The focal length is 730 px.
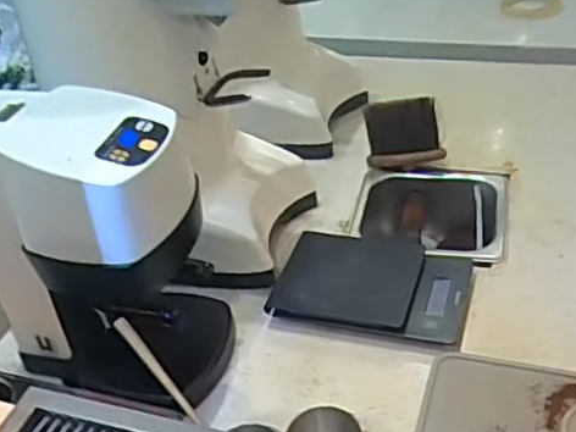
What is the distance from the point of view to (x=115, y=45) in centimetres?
66.7

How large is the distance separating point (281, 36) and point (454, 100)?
0.911 ft

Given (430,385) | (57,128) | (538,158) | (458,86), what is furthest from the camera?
(458,86)

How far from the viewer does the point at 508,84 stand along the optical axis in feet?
3.409

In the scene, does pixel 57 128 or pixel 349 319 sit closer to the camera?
pixel 57 128

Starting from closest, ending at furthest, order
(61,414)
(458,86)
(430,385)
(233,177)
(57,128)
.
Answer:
(61,414) → (57,128) → (430,385) → (233,177) → (458,86)

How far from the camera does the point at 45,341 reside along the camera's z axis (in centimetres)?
66.9

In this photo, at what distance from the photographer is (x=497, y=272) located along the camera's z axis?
0.730 metres

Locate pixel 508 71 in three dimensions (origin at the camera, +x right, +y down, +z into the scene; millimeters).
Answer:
(314, -206, 1028)

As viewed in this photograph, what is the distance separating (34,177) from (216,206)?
0.231 meters

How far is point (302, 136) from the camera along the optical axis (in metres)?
0.934

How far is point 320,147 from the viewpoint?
91.7 cm

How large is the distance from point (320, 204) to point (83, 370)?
321 millimetres

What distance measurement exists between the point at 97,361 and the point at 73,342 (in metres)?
0.029

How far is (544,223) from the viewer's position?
2.529ft

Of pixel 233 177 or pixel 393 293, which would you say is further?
pixel 233 177

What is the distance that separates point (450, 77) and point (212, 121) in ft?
1.411

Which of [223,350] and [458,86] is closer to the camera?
[223,350]

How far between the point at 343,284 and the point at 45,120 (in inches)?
12.45

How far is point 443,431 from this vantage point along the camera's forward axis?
1.932 ft

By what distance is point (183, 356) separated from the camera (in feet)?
2.188

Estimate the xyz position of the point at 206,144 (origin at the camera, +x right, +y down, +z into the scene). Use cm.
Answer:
(-8.3, -7.3, 74.0)

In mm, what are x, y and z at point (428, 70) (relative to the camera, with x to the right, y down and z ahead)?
(195, -202, 1002)
